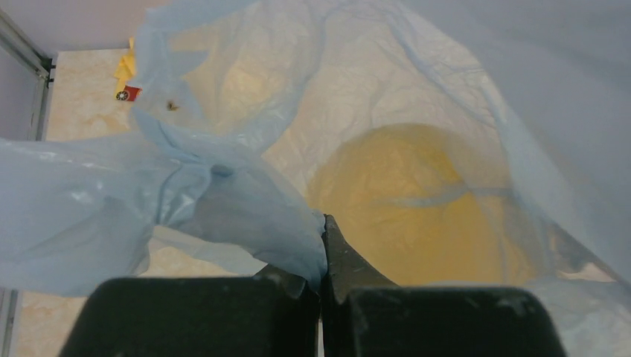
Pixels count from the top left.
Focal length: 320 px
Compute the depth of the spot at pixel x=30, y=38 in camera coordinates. 21.7 inches
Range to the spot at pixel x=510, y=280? 6.7 inches
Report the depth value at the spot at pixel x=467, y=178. 7.3 inches
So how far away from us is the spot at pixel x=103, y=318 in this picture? 1.3 inches
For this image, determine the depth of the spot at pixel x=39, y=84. 22.4 inches
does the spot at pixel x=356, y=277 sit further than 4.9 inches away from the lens no
